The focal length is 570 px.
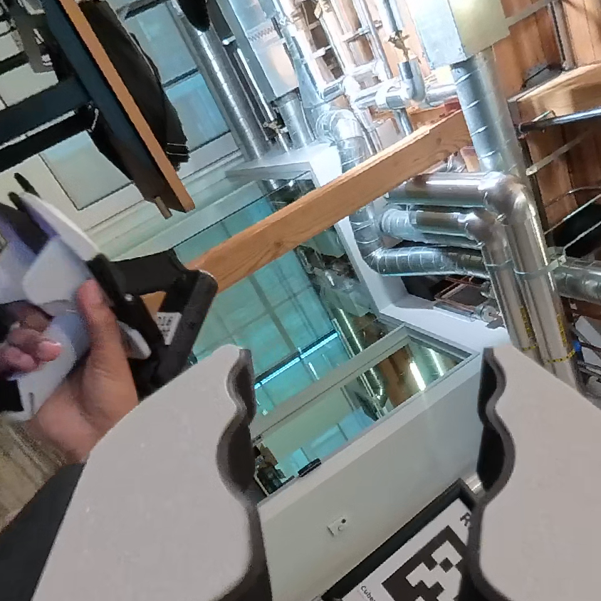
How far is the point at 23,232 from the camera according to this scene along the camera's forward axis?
469 mm

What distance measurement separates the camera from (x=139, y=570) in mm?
72

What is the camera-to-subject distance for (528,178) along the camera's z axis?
296.9 cm

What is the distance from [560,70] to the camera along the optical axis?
130.16 inches

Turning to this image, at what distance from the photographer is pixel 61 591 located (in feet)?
0.231

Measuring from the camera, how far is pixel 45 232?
43.3 cm

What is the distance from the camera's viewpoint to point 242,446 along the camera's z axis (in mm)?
101

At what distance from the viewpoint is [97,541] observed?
0.254ft

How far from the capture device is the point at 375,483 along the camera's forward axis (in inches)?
128.77
